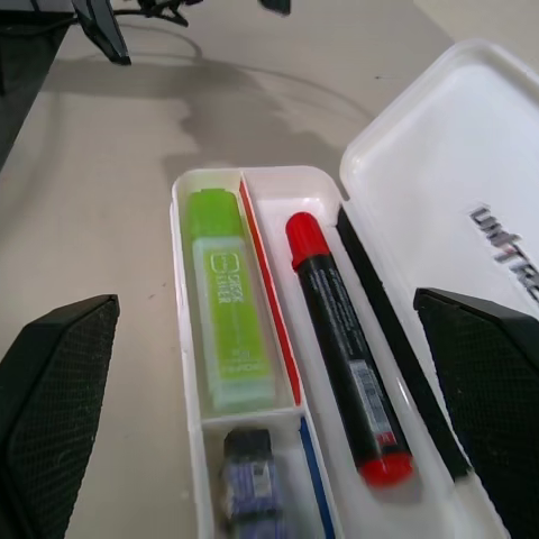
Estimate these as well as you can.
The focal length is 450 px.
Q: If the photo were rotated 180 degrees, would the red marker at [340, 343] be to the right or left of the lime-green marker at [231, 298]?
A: Left.
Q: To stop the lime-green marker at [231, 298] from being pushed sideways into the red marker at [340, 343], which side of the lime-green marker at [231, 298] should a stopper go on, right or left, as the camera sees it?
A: Right.
